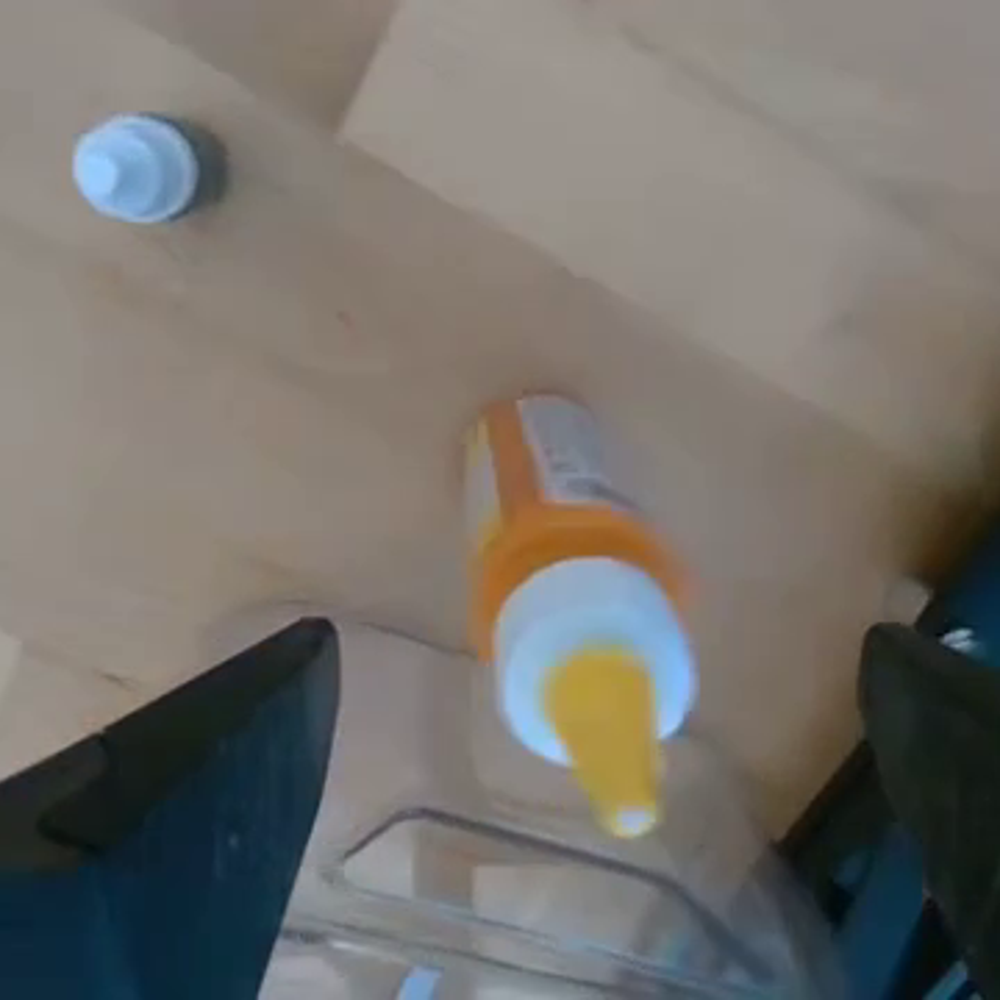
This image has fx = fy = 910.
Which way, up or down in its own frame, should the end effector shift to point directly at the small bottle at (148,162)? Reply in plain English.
In gripper coordinates, pointing straight at the small bottle at (148,162) requires the gripper to move up.
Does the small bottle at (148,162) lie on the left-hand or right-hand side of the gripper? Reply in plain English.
From the hand's current position, the small bottle at (148,162) is to the left.
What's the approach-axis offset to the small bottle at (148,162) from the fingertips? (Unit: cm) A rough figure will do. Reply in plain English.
The remaining forward travel before the fingers are even with the small bottle at (148,162) is 6 cm.
